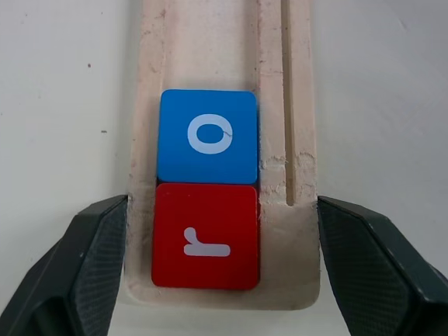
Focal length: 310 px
Vertical direction in the photo, the wooden tray at (202, 43) to the blue block at (209, 127): down.
Considering only the image's vertical axis, the way the blue block at (209, 127) lies from the red tile is up.
